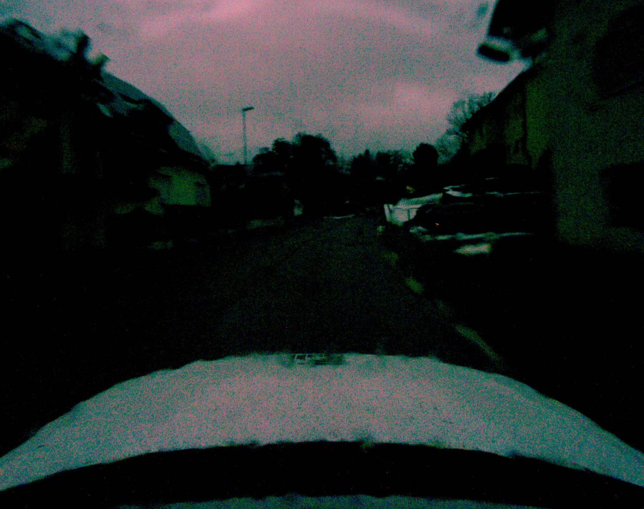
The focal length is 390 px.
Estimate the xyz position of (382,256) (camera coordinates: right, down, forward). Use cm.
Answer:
(176, 2, 1148)

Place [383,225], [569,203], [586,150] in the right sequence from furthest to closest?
[383,225], [569,203], [586,150]

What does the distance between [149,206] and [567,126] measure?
48.5 feet

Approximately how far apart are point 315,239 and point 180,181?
910cm

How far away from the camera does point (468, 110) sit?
8.84 m

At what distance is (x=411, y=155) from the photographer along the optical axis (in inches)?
2038

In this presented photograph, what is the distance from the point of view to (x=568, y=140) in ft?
28.5

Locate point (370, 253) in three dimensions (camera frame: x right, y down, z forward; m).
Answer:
(1.50, -0.06, 12.49)

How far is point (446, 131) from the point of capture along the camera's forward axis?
9.14 meters

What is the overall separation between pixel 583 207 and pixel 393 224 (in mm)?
16777

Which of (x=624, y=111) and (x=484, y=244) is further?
(x=484, y=244)

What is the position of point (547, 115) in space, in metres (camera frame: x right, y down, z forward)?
(5.44, -3.34, 9.19)

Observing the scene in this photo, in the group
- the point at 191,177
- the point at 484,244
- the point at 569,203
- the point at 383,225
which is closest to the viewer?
the point at 569,203

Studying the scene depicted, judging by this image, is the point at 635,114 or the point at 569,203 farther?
the point at 569,203

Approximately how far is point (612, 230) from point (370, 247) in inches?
303

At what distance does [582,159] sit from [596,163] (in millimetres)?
401

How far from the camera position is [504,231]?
16542 millimetres

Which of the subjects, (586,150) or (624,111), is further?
(586,150)

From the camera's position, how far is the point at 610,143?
7.50m

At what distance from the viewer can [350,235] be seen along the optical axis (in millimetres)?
19616

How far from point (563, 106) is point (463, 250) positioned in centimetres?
457

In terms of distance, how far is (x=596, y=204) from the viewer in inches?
319

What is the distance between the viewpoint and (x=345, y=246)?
14.9 m
